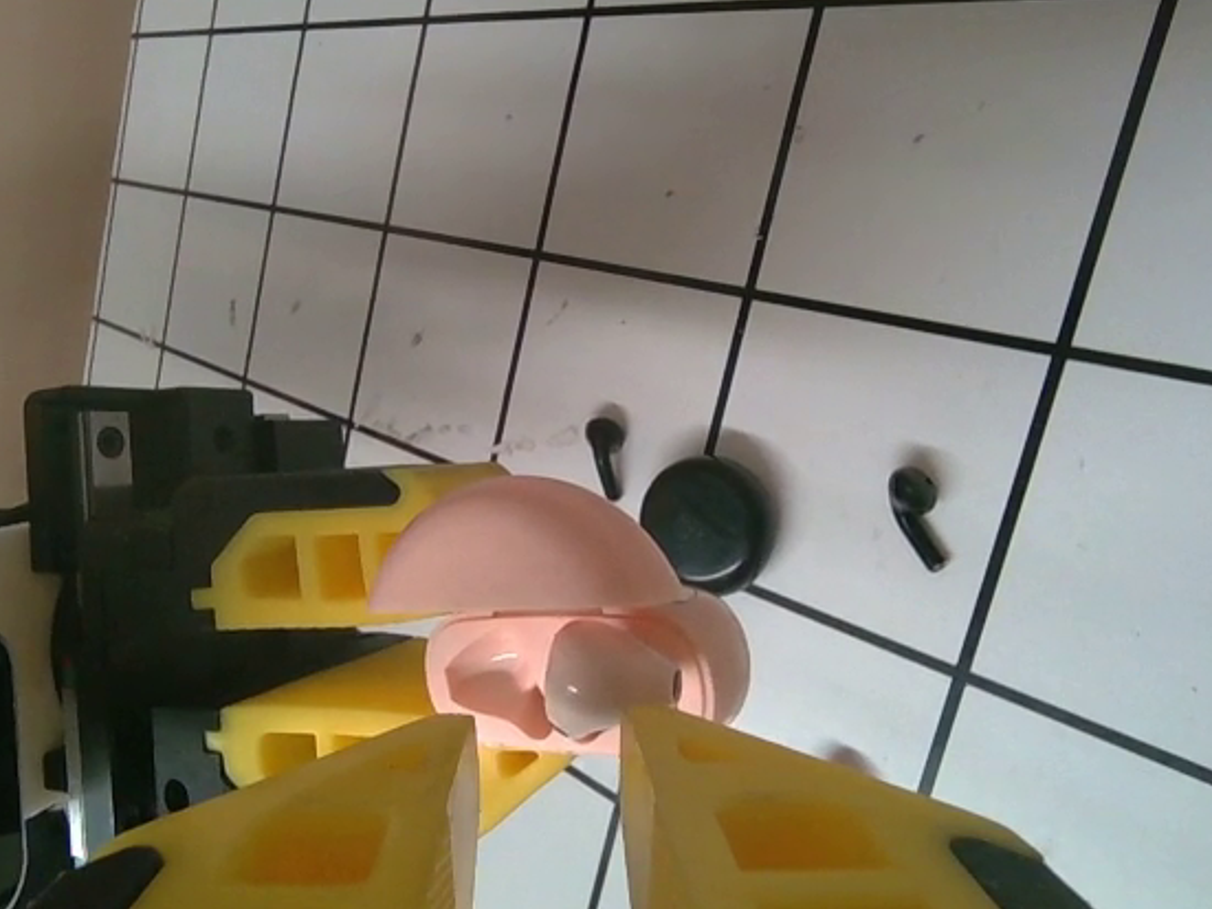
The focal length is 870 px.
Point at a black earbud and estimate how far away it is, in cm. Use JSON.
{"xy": [911, 489], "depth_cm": 26.4}
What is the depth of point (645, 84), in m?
0.336
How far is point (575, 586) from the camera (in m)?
0.114
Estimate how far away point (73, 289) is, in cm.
66.5
